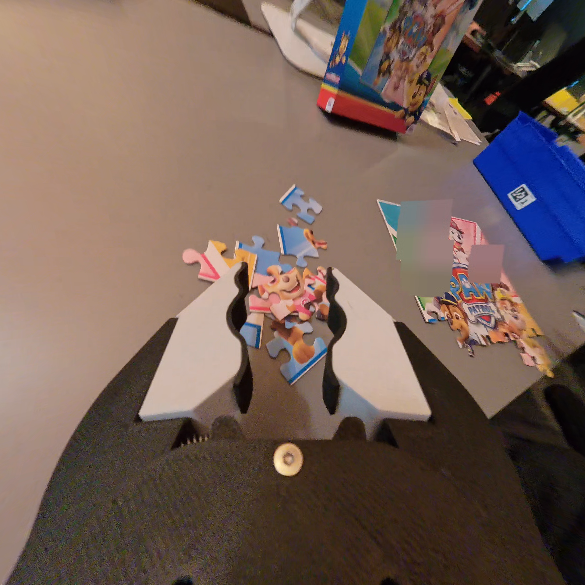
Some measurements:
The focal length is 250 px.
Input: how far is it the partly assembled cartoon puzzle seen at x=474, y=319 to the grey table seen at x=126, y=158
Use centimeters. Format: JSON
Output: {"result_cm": 39}
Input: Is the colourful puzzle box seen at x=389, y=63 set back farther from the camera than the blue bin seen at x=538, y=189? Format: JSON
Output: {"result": false}
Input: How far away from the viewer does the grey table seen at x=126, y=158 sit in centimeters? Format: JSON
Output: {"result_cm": 19}
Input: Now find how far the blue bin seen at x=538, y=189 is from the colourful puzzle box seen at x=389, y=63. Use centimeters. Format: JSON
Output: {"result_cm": 38}
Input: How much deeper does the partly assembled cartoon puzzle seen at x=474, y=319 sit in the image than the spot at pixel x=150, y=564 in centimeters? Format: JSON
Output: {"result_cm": 26}
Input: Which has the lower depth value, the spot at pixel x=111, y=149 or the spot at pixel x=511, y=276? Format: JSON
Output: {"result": "spot at pixel x=111, y=149"}
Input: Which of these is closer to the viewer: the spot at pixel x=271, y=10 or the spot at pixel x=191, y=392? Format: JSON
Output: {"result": "spot at pixel x=191, y=392"}
